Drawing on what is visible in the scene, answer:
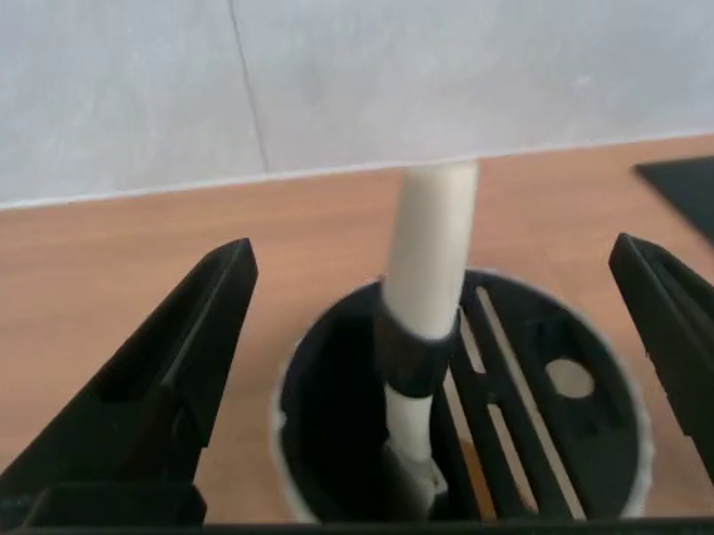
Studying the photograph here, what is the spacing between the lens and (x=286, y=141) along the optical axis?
2.011 ft

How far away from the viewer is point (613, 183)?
24.04 inches

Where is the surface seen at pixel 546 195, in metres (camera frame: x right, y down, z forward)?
(0.243, -0.092, 0.595)

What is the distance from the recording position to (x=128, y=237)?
54.9 cm

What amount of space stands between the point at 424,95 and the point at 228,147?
250 millimetres

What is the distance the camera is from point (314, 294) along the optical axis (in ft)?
1.54

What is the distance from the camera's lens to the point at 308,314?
44.8cm

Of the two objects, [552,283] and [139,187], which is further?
[139,187]

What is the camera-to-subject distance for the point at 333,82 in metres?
0.56

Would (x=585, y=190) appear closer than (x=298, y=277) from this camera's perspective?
No

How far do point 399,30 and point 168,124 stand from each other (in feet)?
0.94

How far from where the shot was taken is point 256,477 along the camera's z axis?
0.33m

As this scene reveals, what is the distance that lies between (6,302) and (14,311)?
19 mm

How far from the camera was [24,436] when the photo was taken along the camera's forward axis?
36.7cm

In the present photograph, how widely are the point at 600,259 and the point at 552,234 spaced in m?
0.06

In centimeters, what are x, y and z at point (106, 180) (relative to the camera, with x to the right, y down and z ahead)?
(-30.8, -10.8, 62.3)

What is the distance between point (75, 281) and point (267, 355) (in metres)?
0.22

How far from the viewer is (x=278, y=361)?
408 millimetres

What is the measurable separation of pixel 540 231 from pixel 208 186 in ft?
1.35

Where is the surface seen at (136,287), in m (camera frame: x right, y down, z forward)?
(-0.212, 0.020, 0.485)
